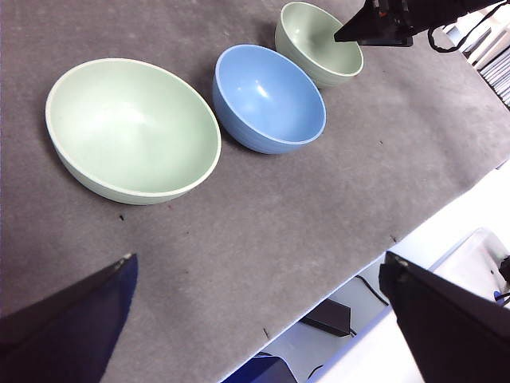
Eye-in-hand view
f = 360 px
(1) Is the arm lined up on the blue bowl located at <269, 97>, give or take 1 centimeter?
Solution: no
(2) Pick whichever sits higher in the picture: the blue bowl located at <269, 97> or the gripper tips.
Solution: the blue bowl located at <269, 97>
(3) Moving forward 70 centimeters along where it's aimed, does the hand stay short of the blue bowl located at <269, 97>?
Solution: no
